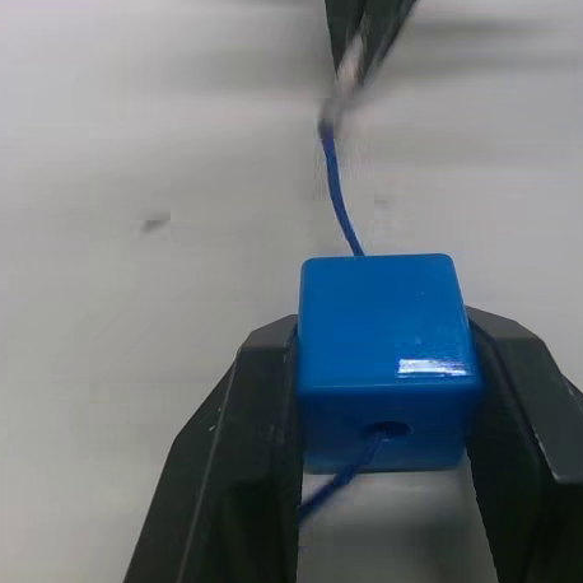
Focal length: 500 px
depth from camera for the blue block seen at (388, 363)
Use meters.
0.076 meters

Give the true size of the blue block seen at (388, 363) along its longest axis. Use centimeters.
3.9 centimeters

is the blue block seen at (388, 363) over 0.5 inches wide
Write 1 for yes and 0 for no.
1

